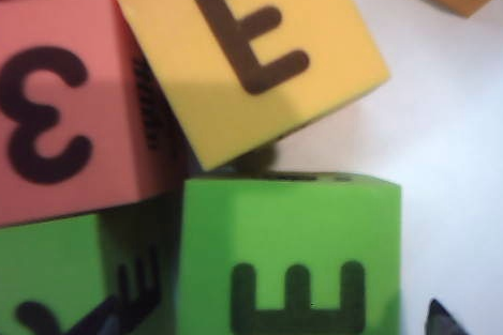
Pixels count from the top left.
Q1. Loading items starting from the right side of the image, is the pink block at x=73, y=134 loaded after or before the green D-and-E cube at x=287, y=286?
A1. after

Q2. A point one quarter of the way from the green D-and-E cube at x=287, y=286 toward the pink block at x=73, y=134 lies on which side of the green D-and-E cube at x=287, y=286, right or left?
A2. left

